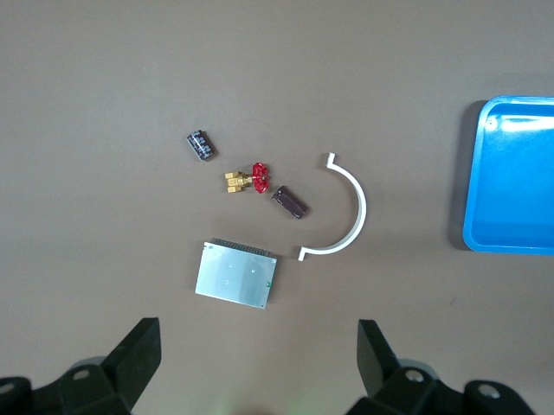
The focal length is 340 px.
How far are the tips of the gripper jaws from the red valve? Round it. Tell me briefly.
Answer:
Approximately 0.42 meters.
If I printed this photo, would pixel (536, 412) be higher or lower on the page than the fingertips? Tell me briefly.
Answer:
Pixel (536, 412) is lower in the photo.
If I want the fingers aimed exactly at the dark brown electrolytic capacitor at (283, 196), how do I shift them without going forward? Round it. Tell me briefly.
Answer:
Just 0.02 meters to the right and 0.05 meters up.
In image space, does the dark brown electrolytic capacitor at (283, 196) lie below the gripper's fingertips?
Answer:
No.
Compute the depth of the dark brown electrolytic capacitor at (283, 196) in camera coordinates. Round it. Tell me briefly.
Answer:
Maybe 0.59 meters.
